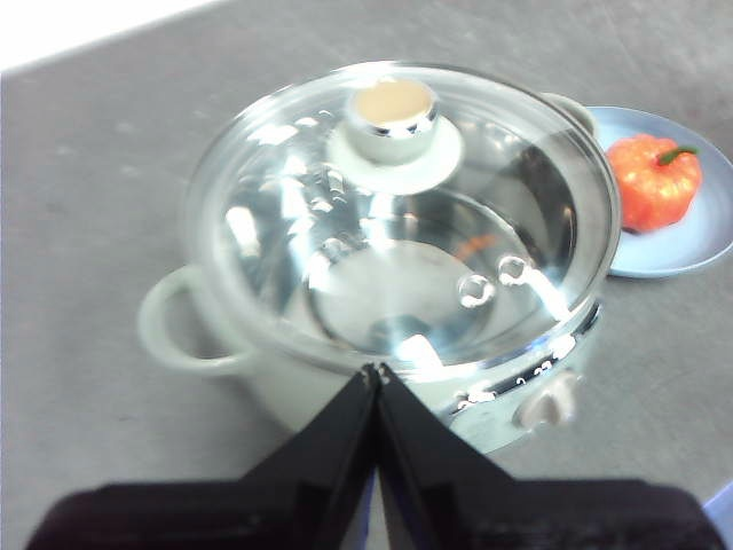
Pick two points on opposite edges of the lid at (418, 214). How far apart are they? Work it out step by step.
Real size ≈ 24.0 cm
Edge pixels: (187, 218), (617, 212)
Apparent size = √((617 - 187)² + (218 - 212)²) = 430 px
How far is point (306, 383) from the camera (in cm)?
25.8
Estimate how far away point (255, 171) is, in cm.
34.5
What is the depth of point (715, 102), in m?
0.545
